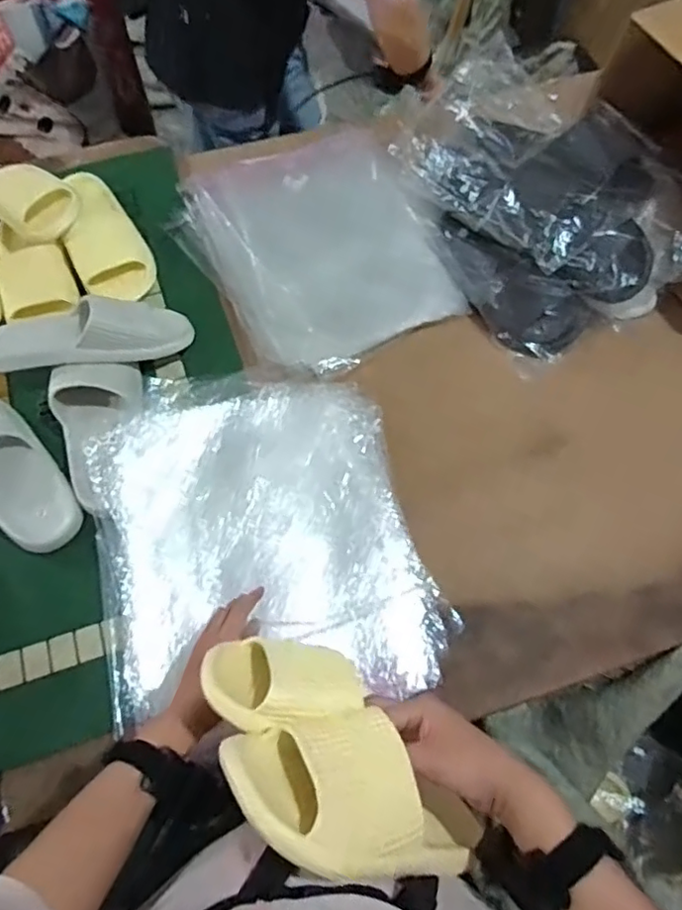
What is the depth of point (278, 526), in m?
0.681
